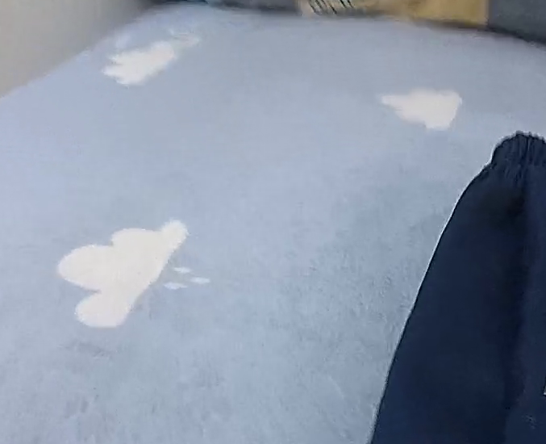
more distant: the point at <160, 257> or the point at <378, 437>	the point at <160, 257>
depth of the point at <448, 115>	42.1cm
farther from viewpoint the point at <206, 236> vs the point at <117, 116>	the point at <117, 116>
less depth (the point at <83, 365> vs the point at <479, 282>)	the point at <479, 282>
